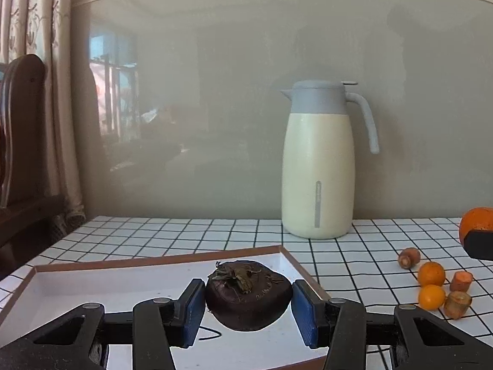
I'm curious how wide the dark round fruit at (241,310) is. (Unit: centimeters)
~3.7 centimeters
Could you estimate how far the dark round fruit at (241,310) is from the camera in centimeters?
~13.1 centimeters
